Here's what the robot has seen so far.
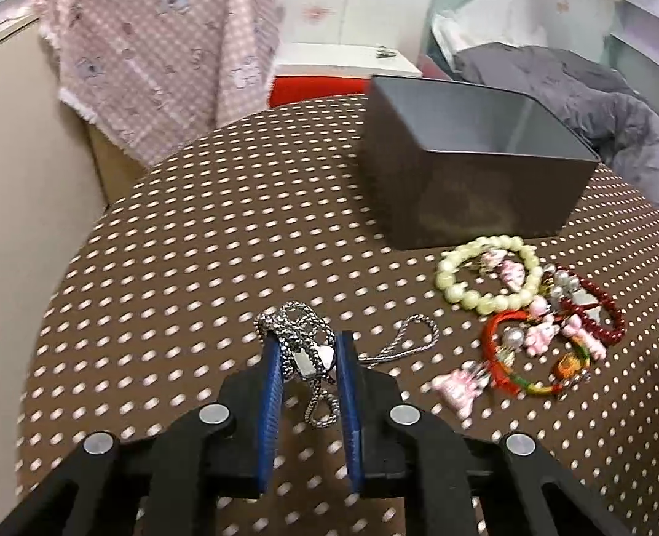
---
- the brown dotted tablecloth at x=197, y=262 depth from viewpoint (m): 0.191
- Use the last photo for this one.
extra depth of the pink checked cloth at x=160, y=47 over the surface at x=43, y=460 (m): 0.586
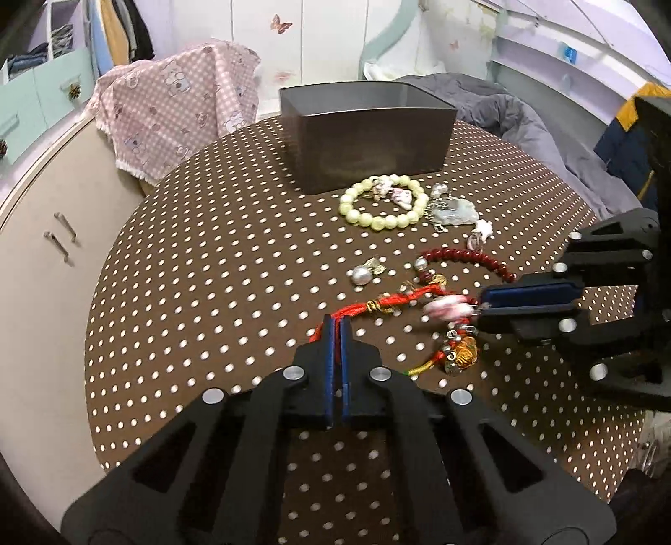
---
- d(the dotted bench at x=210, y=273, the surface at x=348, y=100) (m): 0.213
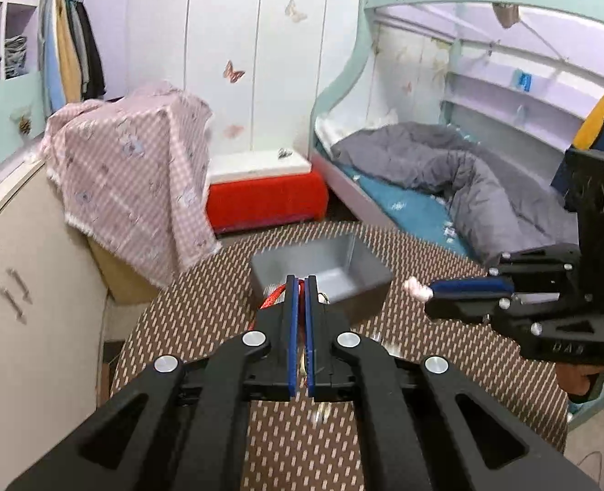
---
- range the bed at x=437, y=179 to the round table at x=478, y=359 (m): 1.054
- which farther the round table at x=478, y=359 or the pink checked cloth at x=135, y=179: pink checked cloth
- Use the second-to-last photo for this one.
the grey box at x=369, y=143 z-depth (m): 0.182
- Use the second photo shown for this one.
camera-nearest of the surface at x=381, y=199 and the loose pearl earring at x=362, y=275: loose pearl earring at x=362, y=275
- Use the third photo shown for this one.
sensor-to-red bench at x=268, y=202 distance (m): 1.478
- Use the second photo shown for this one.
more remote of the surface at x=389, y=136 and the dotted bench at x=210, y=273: surface at x=389, y=136
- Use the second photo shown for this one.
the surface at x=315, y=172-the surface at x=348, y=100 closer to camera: surface at x=315, y=172
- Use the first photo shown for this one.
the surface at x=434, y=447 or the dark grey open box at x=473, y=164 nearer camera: surface at x=434, y=447
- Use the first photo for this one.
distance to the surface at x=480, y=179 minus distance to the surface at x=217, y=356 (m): 0.025
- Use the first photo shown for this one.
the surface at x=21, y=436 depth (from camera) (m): 0.113
